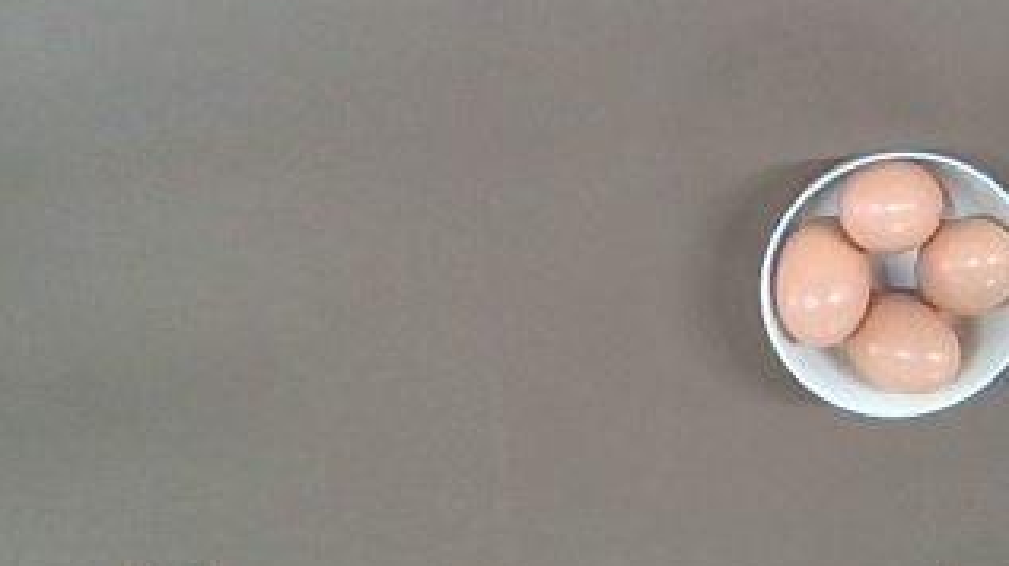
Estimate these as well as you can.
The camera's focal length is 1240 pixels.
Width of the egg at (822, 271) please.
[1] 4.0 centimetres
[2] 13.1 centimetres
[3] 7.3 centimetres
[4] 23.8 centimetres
1
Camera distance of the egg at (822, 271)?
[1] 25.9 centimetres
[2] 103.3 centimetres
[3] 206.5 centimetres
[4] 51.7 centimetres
4
